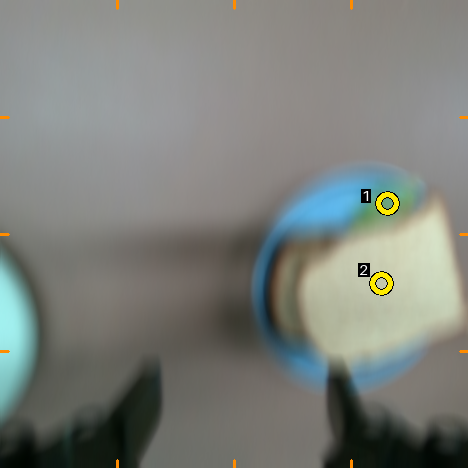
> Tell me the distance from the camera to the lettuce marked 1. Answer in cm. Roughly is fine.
33 centimeters
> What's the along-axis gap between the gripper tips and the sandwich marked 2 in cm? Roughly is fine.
12 centimeters
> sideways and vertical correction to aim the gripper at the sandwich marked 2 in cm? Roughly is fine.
9 centimeters right / 2 centimeters up
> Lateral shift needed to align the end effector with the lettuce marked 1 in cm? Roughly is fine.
11 centimeters right
